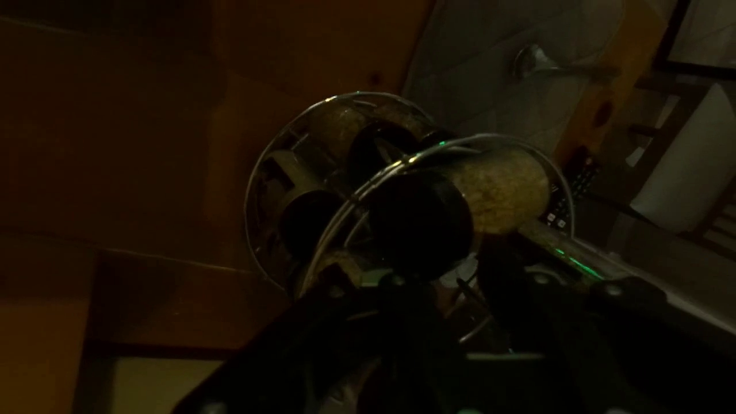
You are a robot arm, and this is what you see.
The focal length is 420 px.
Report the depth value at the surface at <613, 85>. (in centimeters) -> 46.9
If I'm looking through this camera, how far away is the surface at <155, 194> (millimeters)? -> 306
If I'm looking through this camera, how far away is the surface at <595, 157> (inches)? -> 19.1
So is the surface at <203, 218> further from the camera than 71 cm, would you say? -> no
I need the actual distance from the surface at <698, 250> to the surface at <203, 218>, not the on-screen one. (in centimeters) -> 206.1
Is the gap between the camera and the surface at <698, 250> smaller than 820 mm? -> no
